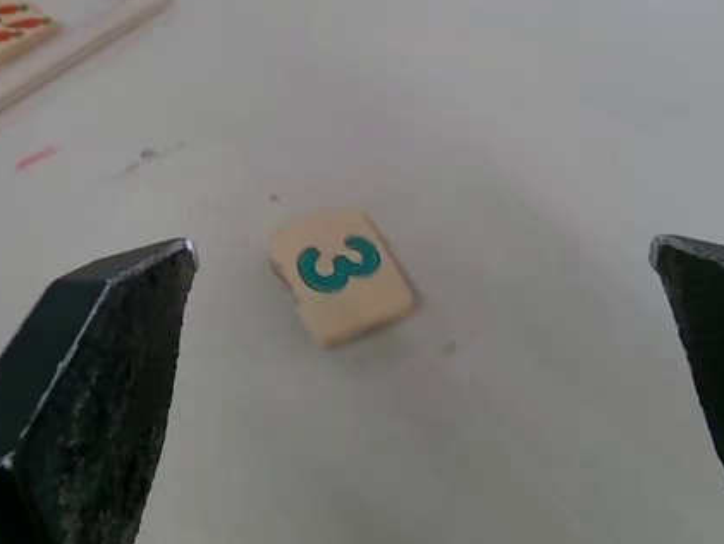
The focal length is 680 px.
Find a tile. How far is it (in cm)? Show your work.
Location: (334, 259)
Opposite edges: (295, 297), (390, 248)
Size in the image = √((390 - 295)² + (297 - 248)²) = 107 px
Real size ≈ 2.7 cm
Depth = focal length · real size / size in the image = 680 · 2.7 / 107 = 17.2 cm
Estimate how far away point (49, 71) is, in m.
0.208
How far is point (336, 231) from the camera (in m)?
0.174
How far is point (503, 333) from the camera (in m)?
0.162
